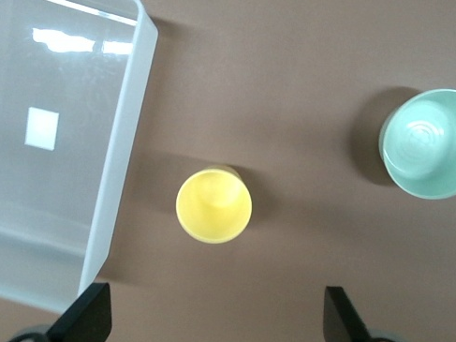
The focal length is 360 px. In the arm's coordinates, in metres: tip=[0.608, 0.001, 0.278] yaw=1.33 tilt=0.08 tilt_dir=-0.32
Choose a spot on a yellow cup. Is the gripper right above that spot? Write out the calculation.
Yellow cup: at (213, 202)
Going straight down, the gripper lands at: (233, 181)
Offset right in the picture ≈ -0.024 m
Offset up in the picture ≈ -0.027 m
Picture right, in the arm's axes = (cos(yaw), sin(yaw)) = (cos(1.33), sin(1.33)) = (0.238, 0.971)
Picture up, in the arm's axes = (-sin(yaw), cos(yaw)) = (-0.971, 0.238)
Move = offset right × picture right + offset up × picture up = -0.024 × (0.238, 0.971) + (-0.027) × (-0.971, 0.238) = (0.021, -0.030) m
Target = tip + move = (0.608, 0.001) + (0.021, -0.030) = (0.629, -0.029) m
Distance to move = √(0.021² + (-0.030)²) = 0.037 m
Lined up (within 0.02 m)? 0.037 ≥ 0.02, so no
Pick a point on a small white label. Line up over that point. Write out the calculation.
Small white label: at (43, 122)
Going straight down, the gripper lands at: (233, 181)
Offset right in the picture ≈ -0.226 m
Offset up in the picture ≈ 0.077 m
Picture right, in the arm's axes = (cos(yaw), sin(yaw)) = (cos(1.33), sin(1.33)) = (0.238, 0.971)
Picture up, in the arm's axes = (-sin(yaw), cos(yaw)) = (-0.971, 0.238)
Move = offset right × picture right + offset up × picture up = -0.226 × (0.238, 0.971) + 0.077 × (-0.971, 0.238) = (-0.129, -0.201) m
Target = tip + move = (0.608, 0.001) + (-0.129, -0.201) = (0.479, -0.200) m
Distance to move = √((-0.129)² + (-0.201)²) = 0.239 m
Lined up already (within 0.02 m)? 0.239 ≥ 0.02, so no
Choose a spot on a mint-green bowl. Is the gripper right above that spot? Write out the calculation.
Mint-green bowl: at (438, 137)
Going straight down, the gripper lands at: (233, 181)
Offset right in the picture ≈ 0.247 m
Offset up in the picture ≈ 0.048 m
Picture right, in the arm's axes = (cos(yaw), sin(yaw)) = (cos(1.33), sin(1.33)) = (0.238, 0.971)
Picture up, in the arm's axes = (-sin(yaw), cos(yaw)) = (-0.971, 0.238)
Move = offset right × picture right + offset up × picture up = 0.247 × (0.238, 0.971) + 0.048 × (-0.971, 0.238) = (0.012, 0.251) m
Target = tip + move = (0.608, 0.001) + (0.012, 0.251) = (0.620, 0.252) m
Distance to move = √(0.012² + 0.251²) = 0.251 m
Lined up (within 0.02 m)? 0.251 ≥ 0.02, so no
